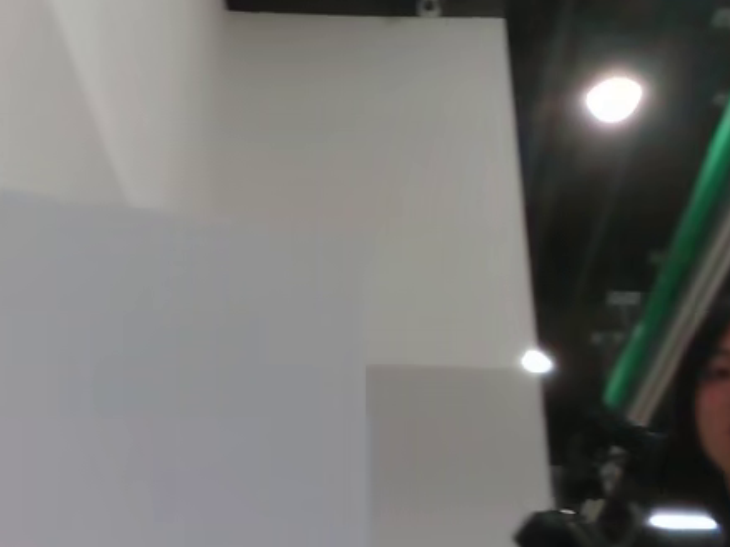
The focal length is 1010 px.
[request] How far are the spot at [403, 361] and the spot at [609, 30] from each other (metres)? Roughly is fine. Just the number.
[reply] 2.3
[request] i need the depth for the spot at [611, 122]
In metres, please. Roughly is fine. Just the number.
[reply] 4.3
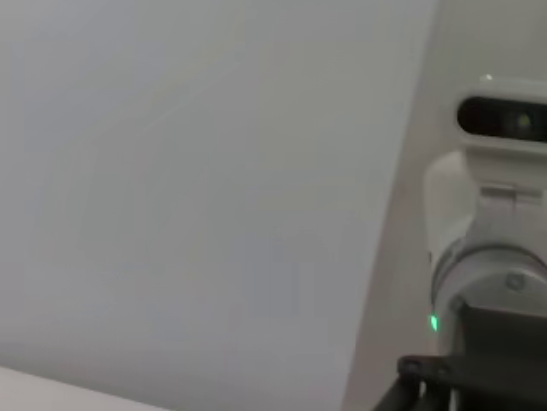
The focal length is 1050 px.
[request] How far are the spot at [171, 120] and the spot at [295, 303] from each other (metres)? Roughly is fine. Just the number.
[reply] 0.2
[request] i need the depth for the spot at [280, 166]
In metres, please. Roughly is fine. Just the number.
[reply] 0.9
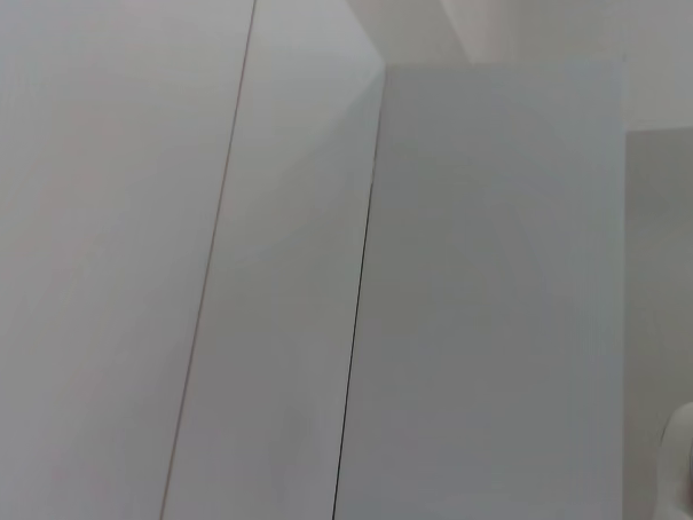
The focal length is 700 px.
[request] How far are the spot at [97, 104] and the spot at [385, 399] from each other (metres)? Roughly is fine. Just the number.
[reply] 0.6
[request] i need the depth for the spot at [132, 480]
In metres, please. Roughly is fine. Just the number.
[reply] 0.6
